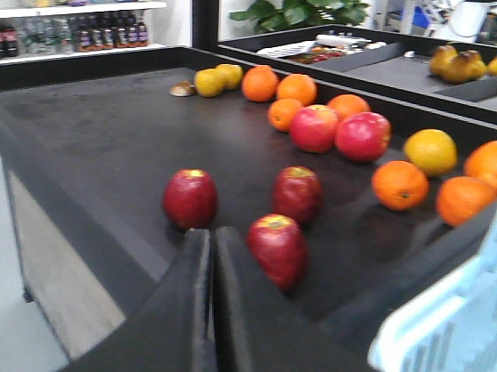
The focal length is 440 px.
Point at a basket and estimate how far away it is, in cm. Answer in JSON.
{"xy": [440, 336], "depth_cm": 28.5}
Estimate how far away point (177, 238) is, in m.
0.595
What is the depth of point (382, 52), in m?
1.632
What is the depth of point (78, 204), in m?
0.547
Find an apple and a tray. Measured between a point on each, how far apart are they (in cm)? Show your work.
Apple: pixel (191, 196), depth ≈ 57.6 cm
Tray: pixel (92, 130), depth ≈ 96.3 cm
Offset in the image plane ≈ 25.4 cm
Depth offset = 96.3 − 57.6 = 38.7 cm
Straight-line distance = √(offset in the image plane² + depth offset²) = √(25.4² + 38.7²) = 46.3 cm
